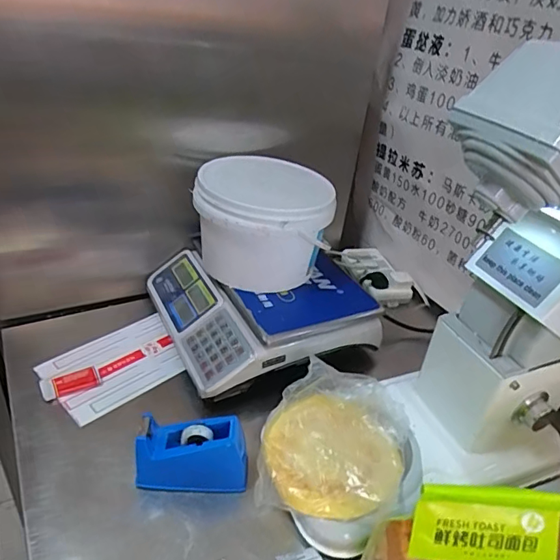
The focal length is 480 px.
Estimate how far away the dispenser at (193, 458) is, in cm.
62.3
